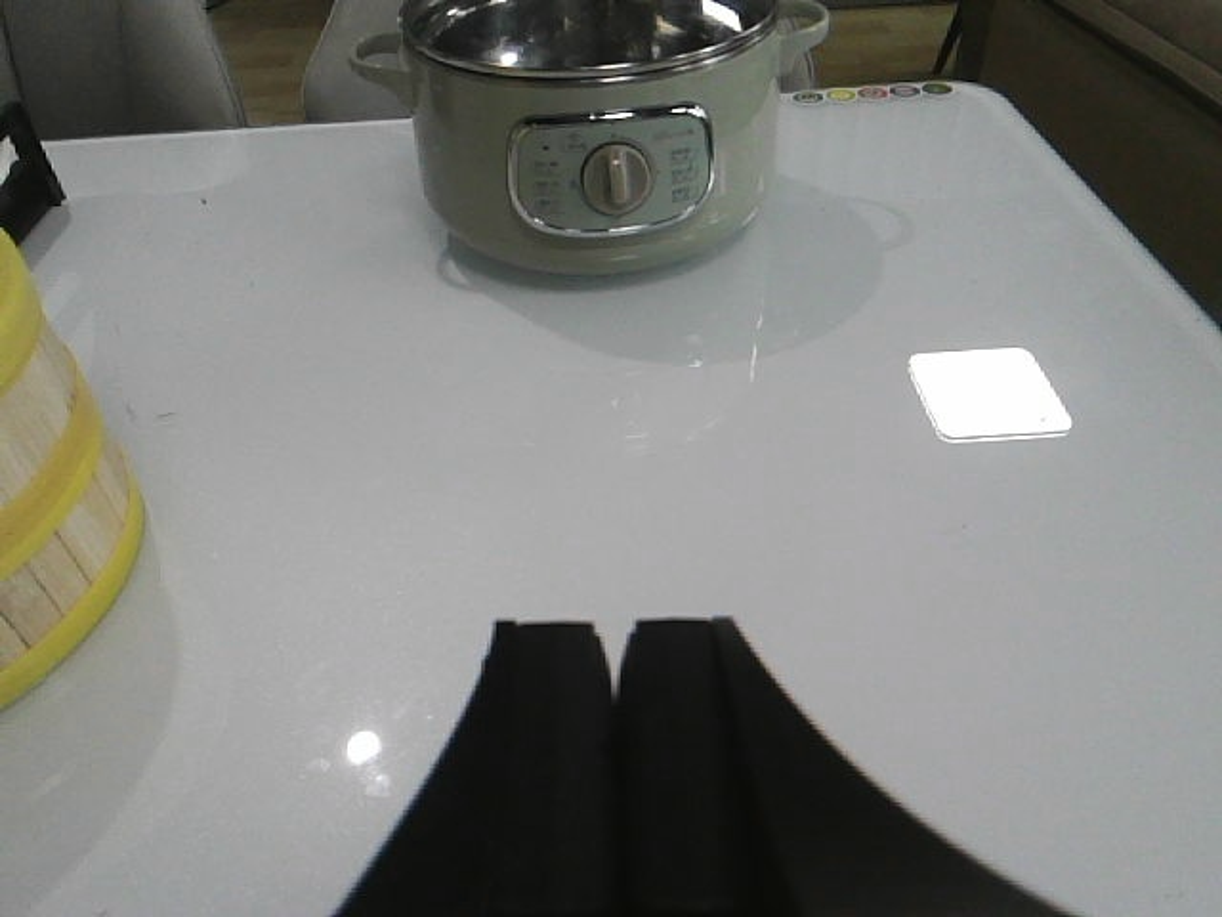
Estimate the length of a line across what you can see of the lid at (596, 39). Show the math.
Physical size ≈ 21.0 cm
Endpoints: (403, 39), (758, 39)
Size in pixels = 758 - 403 = 355 px
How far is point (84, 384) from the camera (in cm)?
44.7
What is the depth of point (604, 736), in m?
0.095
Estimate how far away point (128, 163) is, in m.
0.792
